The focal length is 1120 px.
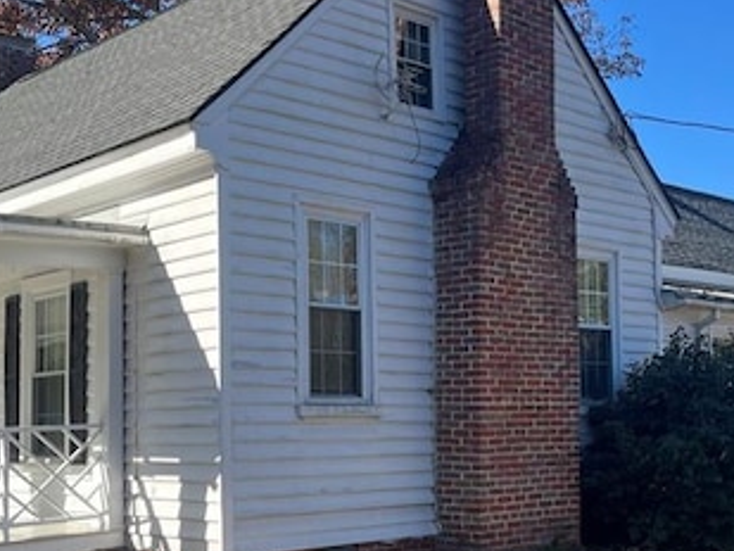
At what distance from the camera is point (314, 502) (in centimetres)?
987

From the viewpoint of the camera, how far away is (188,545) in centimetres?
959

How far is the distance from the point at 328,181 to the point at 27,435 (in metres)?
3.88

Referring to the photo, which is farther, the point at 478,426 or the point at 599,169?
the point at 599,169

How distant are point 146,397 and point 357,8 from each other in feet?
13.6

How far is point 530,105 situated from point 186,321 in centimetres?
415

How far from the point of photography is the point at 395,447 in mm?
10556

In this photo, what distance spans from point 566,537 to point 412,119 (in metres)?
4.46

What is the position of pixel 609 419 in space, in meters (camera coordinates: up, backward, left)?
(-1.57, -12.01, -2.65)

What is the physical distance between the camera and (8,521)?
957 centimetres

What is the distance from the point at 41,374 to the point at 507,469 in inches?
199

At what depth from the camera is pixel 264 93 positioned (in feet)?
32.6

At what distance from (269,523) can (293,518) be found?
26 centimetres

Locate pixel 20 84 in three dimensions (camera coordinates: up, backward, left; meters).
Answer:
(2.83, -17.49, 5.16)

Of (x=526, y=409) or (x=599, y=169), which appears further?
(x=599, y=169)

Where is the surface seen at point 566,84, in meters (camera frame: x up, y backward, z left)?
(2.16, -12.72, -2.26)

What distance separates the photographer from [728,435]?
11.0 m

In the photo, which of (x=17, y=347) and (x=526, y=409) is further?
(x=17, y=347)

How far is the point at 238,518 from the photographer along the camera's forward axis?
9331mm

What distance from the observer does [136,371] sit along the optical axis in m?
10.4

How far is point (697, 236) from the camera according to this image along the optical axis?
20.1 meters
